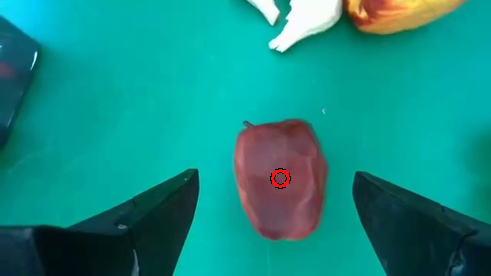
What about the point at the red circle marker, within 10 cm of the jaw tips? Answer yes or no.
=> yes
